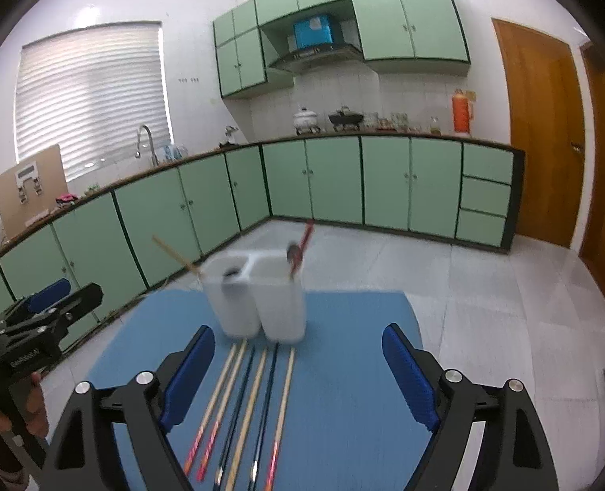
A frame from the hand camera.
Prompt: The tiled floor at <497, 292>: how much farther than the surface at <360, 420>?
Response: 81.7 cm

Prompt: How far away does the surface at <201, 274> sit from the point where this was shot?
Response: 32.8 cm

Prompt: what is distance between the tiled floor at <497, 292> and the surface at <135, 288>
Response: 221.7 cm

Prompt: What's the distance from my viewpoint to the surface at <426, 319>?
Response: 99.6 cm

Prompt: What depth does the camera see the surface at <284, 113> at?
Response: 241.3 cm

